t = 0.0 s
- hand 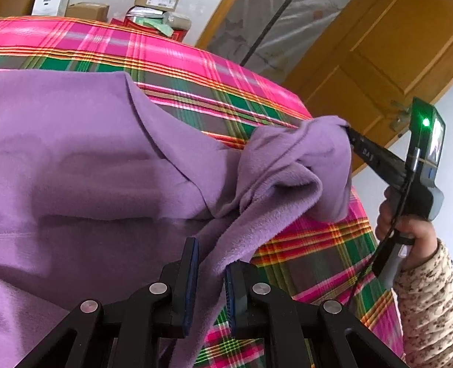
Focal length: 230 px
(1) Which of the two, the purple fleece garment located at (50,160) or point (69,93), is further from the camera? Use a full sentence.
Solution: Between point (69,93) and the purple fleece garment located at (50,160), the one that lies farther from the camera is point (69,93).
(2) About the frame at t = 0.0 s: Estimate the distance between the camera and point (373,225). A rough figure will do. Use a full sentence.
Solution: By my estimate, point (373,225) is 1079 mm from the camera.
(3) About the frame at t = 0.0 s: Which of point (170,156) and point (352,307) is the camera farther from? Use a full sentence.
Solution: Depth comparison of point (170,156) and point (352,307): the farther is point (352,307).
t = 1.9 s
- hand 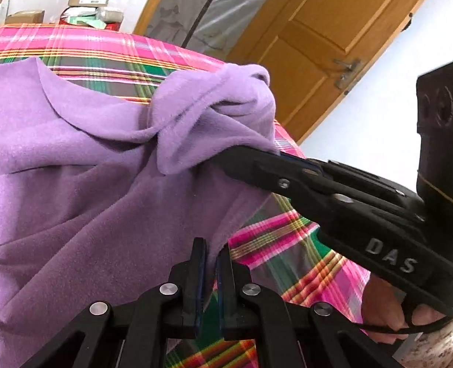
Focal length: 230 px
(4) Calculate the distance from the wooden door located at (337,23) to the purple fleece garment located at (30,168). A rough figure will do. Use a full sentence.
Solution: In the real scene, the wooden door located at (337,23) and the purple fleece garment located at (30,168) are separated by 1339 mm, point to point.
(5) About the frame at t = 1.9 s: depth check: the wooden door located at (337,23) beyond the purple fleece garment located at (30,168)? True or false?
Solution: true
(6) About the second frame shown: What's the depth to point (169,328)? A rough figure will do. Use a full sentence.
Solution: Point (169,328) has a depth from the camera of 63 mm.
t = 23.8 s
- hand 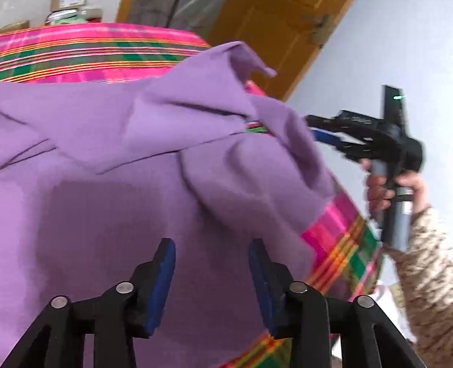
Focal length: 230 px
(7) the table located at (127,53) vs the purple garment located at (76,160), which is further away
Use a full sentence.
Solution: Out of the table located at (127,53) and the purple garment located at (76,160), the one further from the camera is the table.
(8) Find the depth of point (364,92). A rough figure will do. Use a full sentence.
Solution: From the lens, point (364,92) is about 965 mm away.
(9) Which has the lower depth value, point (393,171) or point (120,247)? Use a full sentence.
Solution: In the depth comparison of point (393,171) and point (120,247), the closer one is point (120,247).
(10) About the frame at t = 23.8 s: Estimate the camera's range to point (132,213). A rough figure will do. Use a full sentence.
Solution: Point (132,213) lies at roughly 171 mm from the camera.
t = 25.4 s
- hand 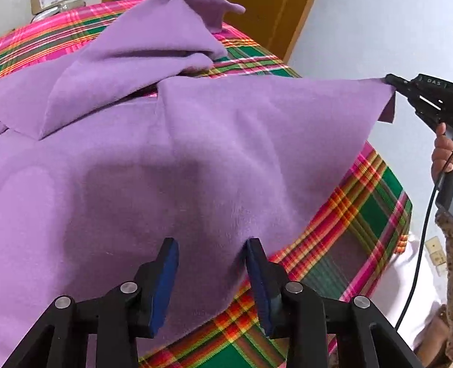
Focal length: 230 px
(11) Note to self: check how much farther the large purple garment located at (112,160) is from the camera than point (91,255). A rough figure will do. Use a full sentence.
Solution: Compared with point (91,255), the large purple garment located at (112,160) is farther from the lens by 34 mm.
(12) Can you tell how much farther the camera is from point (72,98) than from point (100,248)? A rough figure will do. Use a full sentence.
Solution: Point (72,98) sits deeper in the scene than point (100,248), by 31 mm.
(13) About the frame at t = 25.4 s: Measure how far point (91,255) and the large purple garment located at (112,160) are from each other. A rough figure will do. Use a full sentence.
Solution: From point (91,255) to the large purple garment located at (112,160) it is 69 mm.
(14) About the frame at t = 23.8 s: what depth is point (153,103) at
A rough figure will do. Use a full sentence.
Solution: From where the picture was taken, point (153,103) is about 217 mm away.
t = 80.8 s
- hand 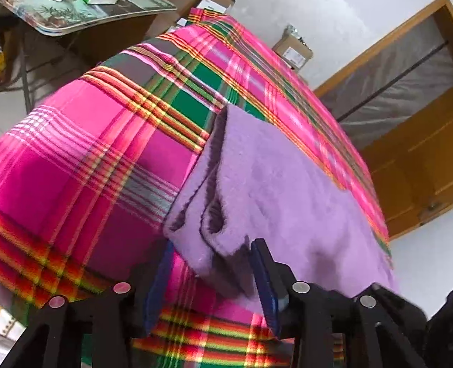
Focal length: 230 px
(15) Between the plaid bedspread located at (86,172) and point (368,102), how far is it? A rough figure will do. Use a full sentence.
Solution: Point (368,102) and the plaid bedspread located at (86,172) sit about 2075 mm from each other.
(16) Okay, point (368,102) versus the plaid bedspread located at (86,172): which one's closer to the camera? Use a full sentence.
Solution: When point (368,102) and the plaid bedspread located at (86,172) are compared by distance to the camera, the closer is the plaid bedspread located at (86,172).
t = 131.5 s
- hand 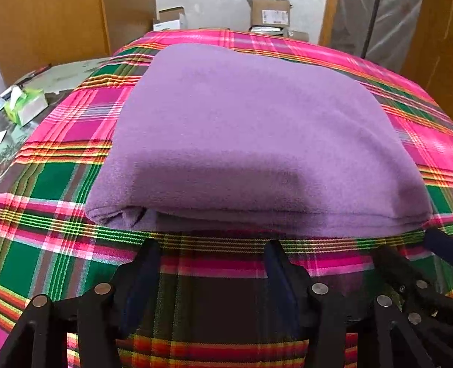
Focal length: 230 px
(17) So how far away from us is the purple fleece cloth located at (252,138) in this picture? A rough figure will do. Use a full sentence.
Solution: The image puts the purple fleece cloth located at (252,138) at a depth of 126 mm.
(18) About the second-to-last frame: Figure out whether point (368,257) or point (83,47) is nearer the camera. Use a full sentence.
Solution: Comparing point (83,47) with point (368,257), the nearer to the camera is point (368,257).
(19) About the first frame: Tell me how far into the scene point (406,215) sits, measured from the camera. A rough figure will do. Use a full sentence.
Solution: The image puts point (406,215) at a depth of 189 mm.
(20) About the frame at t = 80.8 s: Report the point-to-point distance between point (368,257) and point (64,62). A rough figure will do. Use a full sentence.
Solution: The Euclidean distance from point (368,257) to point (64,62) measures 1397 mm.
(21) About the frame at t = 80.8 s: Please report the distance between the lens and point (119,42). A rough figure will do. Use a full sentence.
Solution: The distance from the camera to point (119,42) is 858 mm.
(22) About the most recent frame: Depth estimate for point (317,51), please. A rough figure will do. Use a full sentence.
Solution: The distance from the camera to point (317,51) is 392 mm.
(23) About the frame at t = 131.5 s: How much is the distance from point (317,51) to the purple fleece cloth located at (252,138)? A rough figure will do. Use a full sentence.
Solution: The segment joining point (317,51) and the purple fleece cloth located at (252,138) has a length of 406 mm.
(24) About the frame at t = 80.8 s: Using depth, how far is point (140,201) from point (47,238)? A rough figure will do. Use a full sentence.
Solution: The distance separating point (140,201) and point (47,238) is roughly 60 mm.
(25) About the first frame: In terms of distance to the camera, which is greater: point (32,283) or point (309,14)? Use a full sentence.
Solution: For point (32,283) versus point (309,14), the deeper object is point (309,14).
